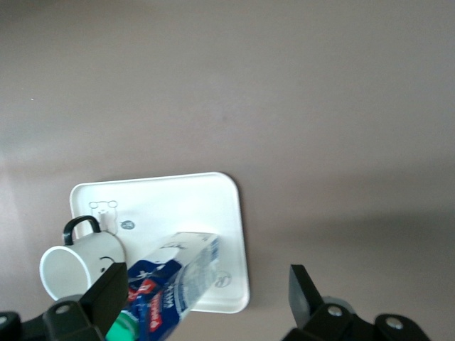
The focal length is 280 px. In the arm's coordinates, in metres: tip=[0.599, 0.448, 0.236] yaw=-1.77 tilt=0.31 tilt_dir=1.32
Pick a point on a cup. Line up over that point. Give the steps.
Cup: at (72, 266)
Going straight down, the gripper lands at: (272, 196)
Gap right in the image ≈ -0.336 m
Gap up in the image ≈ -0.129 m
Image right, in the arm's axes = (cos(yaw), sin(yaw)) = (cos(-1.77), sin(-1.77)) = (-0.198, -0.980)
Image up, in the arm's axes = (-sin(yaw), cos(yaw)) = (0.980, -0.198)
Move = gap right · image right + gap up · image up = -0.336 · (-0.198, -0.980) + (-0.129) · (0.980, -0.198) = (-0.060, 0.355) m
Target = tip + move = (0.599, 0.448) + (-0.060, 0.355) = (0.539, 0.803) m
Length of the move = √((-0.060)² + 0.355²) = 0.360 m
Lined up before the move (within 0.02 m)? 0.360 ≥ 0.02, so no
